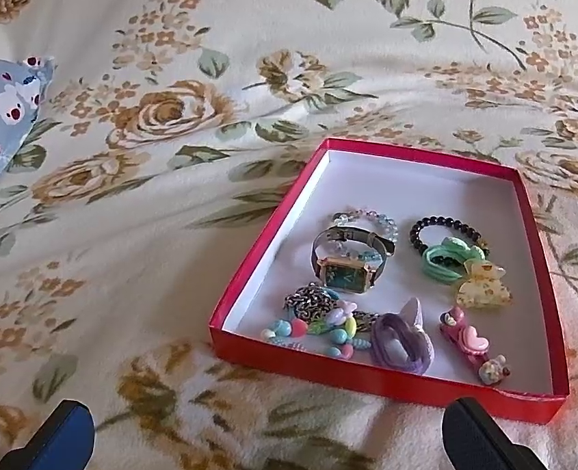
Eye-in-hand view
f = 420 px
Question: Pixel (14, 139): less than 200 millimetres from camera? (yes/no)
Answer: no

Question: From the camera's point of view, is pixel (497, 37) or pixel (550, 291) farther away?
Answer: pixel (497, 37)

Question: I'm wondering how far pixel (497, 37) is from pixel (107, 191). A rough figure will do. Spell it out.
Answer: six hundred nineteen millimetres

